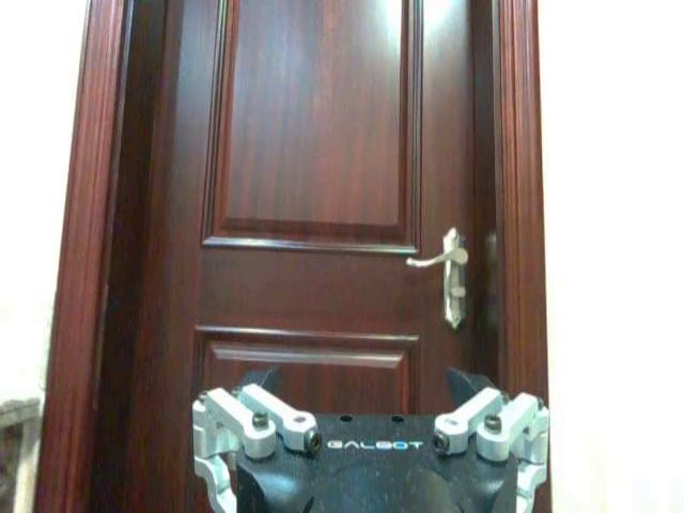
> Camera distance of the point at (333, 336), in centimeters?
70.5 cm
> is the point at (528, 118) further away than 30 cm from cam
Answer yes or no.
yes
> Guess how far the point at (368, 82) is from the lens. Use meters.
0.756 m
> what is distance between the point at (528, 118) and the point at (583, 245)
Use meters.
0.199 m
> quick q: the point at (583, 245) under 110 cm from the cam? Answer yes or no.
yes
